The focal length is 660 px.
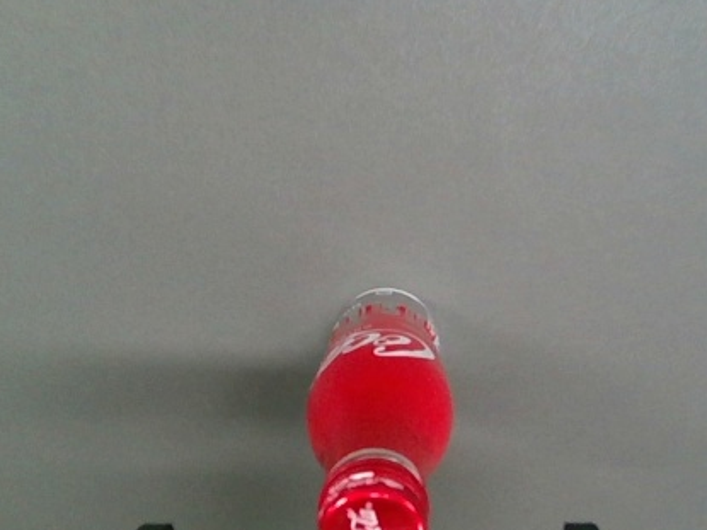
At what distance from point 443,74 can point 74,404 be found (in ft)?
0.810

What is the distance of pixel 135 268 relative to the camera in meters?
0.330

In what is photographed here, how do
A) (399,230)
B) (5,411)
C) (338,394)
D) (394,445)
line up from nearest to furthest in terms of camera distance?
(394,445), (338,394), (399,230), (5,411)

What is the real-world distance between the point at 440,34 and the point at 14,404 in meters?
0.280

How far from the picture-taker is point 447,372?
33.0 centimetres

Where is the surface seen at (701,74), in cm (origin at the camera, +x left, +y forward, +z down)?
(-16.5, 30.5, -9.1)

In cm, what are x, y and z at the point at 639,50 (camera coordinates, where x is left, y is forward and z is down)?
(-13.4, 30.4, -10.1)

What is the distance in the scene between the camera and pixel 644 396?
0.328 meters

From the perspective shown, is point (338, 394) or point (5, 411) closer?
point (338, 394)

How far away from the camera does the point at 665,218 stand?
315 millimetres

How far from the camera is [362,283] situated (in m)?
0.326

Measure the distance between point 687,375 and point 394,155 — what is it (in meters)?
0.189

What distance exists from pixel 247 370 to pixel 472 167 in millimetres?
150

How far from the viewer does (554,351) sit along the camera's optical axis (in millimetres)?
327

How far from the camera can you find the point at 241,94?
31.6cm

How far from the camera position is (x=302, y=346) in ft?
1.089

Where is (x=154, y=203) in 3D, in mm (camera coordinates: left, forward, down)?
(95, 325, -29)

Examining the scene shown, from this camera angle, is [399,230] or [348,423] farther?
[399,230]

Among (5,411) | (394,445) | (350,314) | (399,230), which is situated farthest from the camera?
(5,411)

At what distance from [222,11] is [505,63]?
13.2 cm

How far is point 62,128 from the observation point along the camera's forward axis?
322 mm

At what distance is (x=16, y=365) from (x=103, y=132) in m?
0.126

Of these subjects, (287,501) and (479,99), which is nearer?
(479,99)
